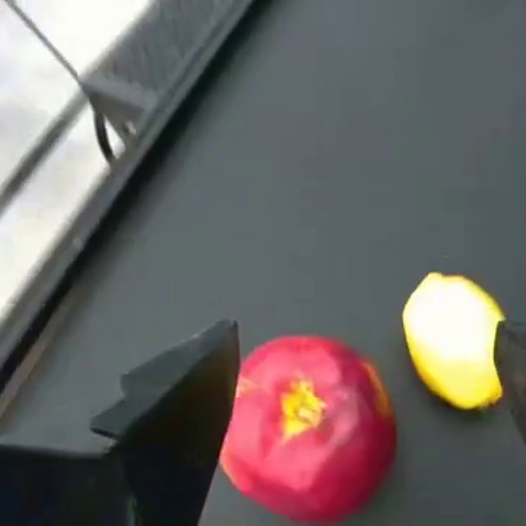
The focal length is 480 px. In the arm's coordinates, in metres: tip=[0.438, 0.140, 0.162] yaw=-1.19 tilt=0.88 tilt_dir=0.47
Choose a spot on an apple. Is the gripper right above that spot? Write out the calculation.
Apple: at (304, 447)
Going straight down, the gripper lands at: (378, 427)
Error right in the picture ≈ -0.027 m
Error up in the picture ≈ -0.009 m
Picture right, in the arm's axes = (cos(yaw), sin(yaw)) = (cos(-1.19), sin(-1.19)) = (0.372, -0.928)
Picture up, in the arm's axes = (-sin(yaw), cos(yaw)) = (0.928, 0.372)
Move = error right * picture right + error up * picture up = -0.027 * (0.372, -0.928) + (-0.009) * (0.928, 0.372) = (-0.018, 0.022) m
Goal = tip + move = (0.438, 0.140) + (-0.018, 0.022) = (0.420, 0.162) m
Length of the move = sqrt((-0.018)^2 + 0.022^2) = 0.028 m
Lined up (within 0.02 m)? 0.028 >= 0.02, so no
